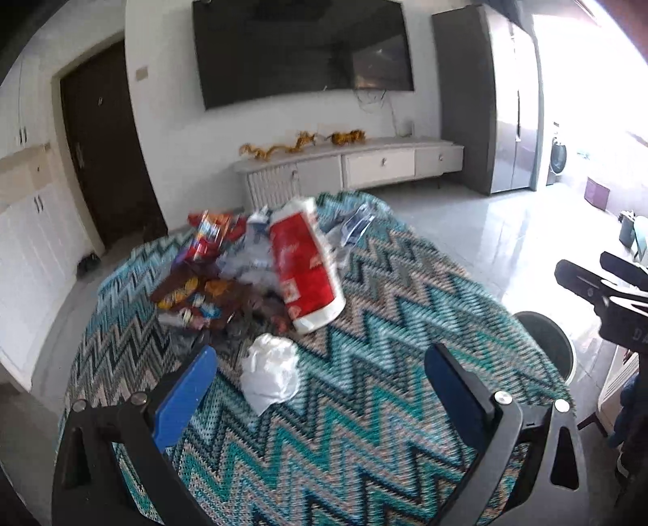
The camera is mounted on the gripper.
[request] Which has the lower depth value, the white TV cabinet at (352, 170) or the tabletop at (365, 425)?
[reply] The tabletop.
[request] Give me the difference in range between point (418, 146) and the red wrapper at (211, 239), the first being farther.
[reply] 126.8 centimeters.
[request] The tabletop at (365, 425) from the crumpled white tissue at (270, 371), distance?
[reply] 8.9 centimeters.
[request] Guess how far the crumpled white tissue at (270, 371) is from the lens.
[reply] 18.9 centimeters.
